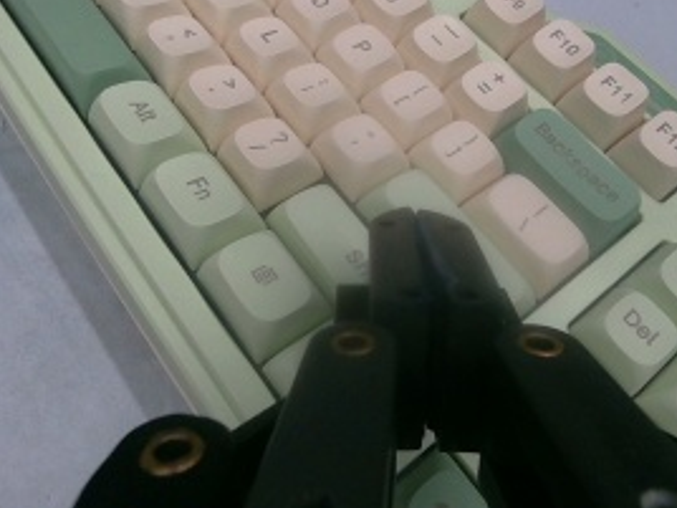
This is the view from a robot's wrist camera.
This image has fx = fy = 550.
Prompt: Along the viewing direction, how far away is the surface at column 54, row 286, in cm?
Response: 12.7 centimeters

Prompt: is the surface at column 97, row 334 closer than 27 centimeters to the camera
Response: Yes

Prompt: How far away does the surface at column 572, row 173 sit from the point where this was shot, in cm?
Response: 12.4 centimeters

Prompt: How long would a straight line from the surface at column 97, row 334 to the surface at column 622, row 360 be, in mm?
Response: 112 millimeters

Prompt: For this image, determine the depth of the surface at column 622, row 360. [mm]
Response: 109 millimeters

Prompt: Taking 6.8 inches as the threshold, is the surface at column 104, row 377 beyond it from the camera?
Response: No

